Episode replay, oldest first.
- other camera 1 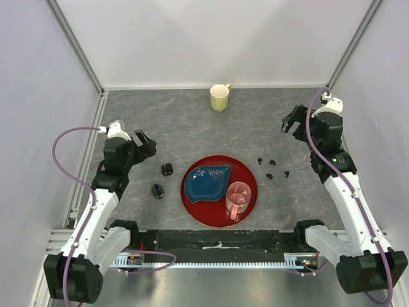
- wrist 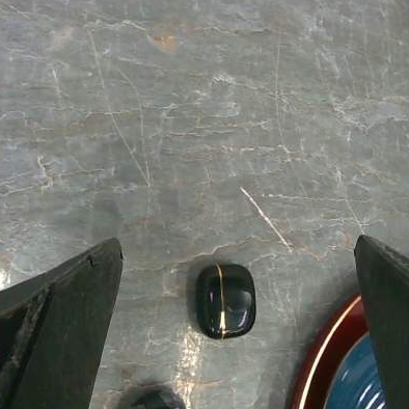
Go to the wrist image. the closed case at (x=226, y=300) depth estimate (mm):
287
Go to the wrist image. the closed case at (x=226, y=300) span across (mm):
43
